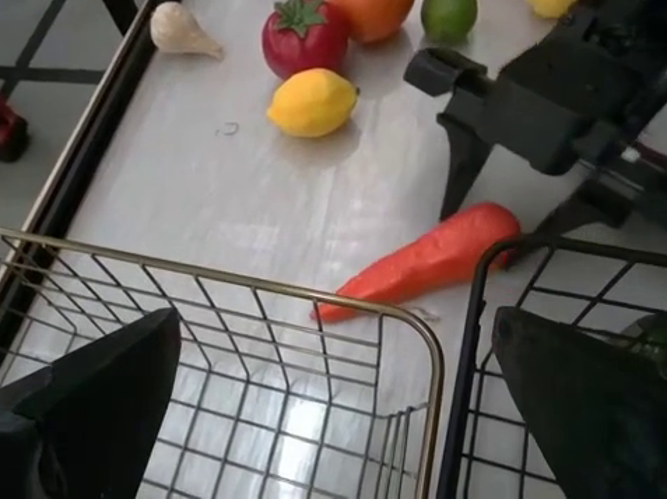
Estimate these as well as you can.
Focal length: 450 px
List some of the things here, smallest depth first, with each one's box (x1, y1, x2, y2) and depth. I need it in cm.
yellow lemon: [267, 68, 358, 138]; 34.6 cm
white garlic bulb: [150, 1, 224, 60]; 41.8 cm

